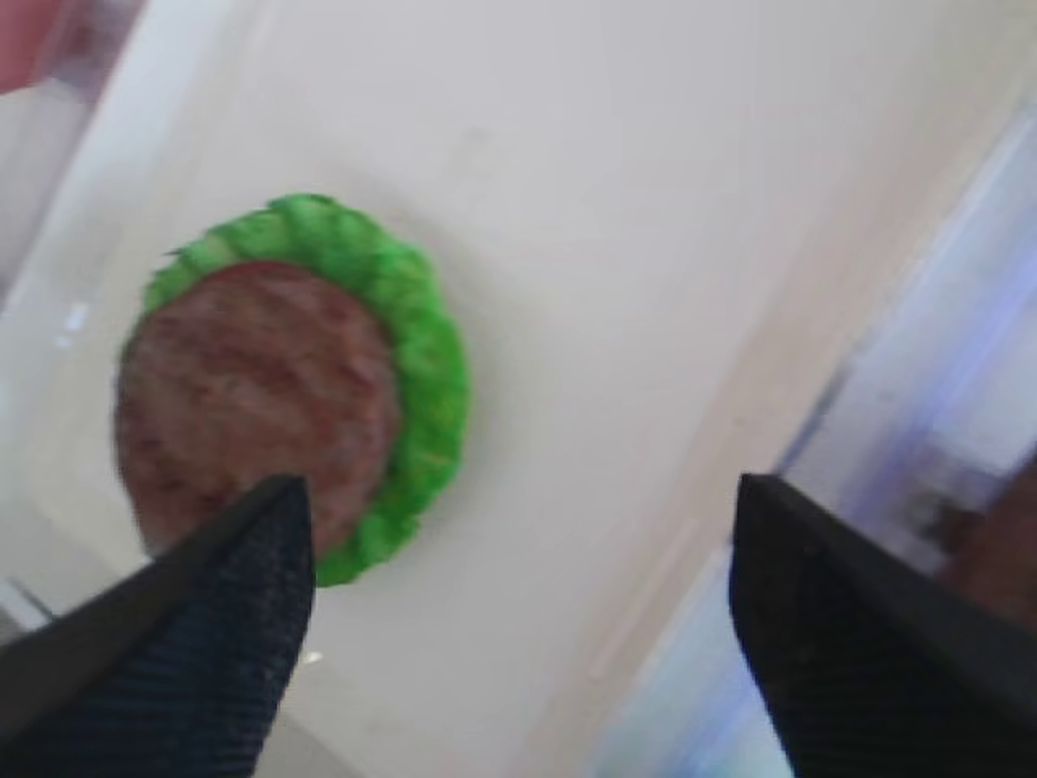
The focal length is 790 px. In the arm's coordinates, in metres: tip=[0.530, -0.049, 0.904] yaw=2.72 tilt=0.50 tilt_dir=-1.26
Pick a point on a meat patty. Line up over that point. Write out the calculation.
Meat patty: pixel (256, 376)
Where the gripper would land: (652, 444)
Gap right in the image: about -0.112 m
Gap up in the image: about 0.019 m
Image right, in the arm's axes = (cos(yaw), sin(yaw)) = (cos(2.72), sin(2.72)) = (-0.912, 0.409)
Image up, in the arm's axes = (-sin(yaw), cos(yaw)) = (-0.409, -0.912)
Move = gap right * image right + gap up * image up = -0.112 * (-0.912, 0.409) + 0.019 * (-0.409, -0.912) = (0.094, -0.063) m
Target = tip + move = (0.530, -0.049) + (0.094, -0.063) = (0.624, -0.112) m
Distance to move = sqrt(0.094^2 + (-0.063)^2) = 0.113 m
Lined up to begin with (within 0.02 m)? 0.113 >= 0.02, so no
